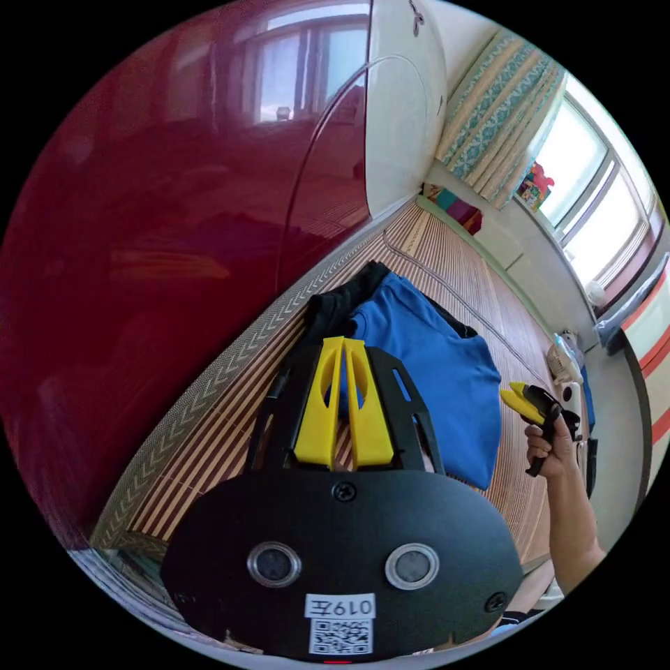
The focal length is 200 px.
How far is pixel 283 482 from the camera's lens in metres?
0.048

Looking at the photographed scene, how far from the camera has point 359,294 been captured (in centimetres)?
41.4

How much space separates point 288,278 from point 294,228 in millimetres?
76

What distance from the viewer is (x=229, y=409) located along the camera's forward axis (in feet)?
0.783

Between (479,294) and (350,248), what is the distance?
793 millimetres

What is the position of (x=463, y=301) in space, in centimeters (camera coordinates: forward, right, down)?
(68.9, 49.7, -16.3)

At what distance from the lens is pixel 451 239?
1.049 m

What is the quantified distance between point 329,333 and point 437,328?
28.0cm

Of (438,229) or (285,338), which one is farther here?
(438,229)

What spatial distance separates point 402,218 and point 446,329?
2.453 ft

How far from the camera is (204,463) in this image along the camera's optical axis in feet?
0.632

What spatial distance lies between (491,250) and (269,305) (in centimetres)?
215.6

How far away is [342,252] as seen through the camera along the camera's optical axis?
0.375 m

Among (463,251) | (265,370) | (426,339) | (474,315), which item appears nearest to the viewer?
(265,370)

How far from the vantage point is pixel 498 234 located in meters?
1.315

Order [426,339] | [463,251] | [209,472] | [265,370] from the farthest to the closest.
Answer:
[463,251]
[426,339]
[265,370]
[209,472]

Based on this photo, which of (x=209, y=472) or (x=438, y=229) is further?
(x=438, y=229)

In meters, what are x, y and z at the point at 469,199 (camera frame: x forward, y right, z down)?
(1.245, 1.165, -1.283)

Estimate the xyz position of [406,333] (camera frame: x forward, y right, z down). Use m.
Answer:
(0.398, 0.141, -0.020)

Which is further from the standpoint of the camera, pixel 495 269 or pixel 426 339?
pixel 495 269

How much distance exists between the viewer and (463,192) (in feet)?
4.046

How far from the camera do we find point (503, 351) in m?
0.672

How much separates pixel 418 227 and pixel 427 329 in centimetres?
79.4
